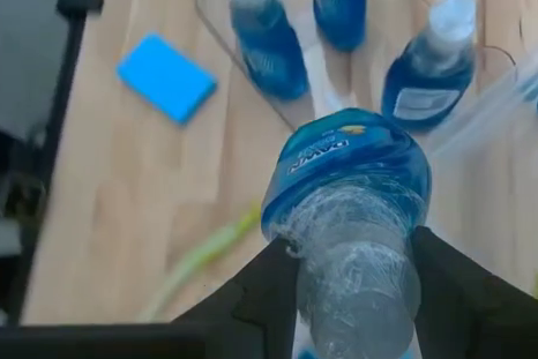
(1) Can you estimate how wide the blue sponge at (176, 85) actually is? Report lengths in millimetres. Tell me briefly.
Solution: Roughly 63 mm.
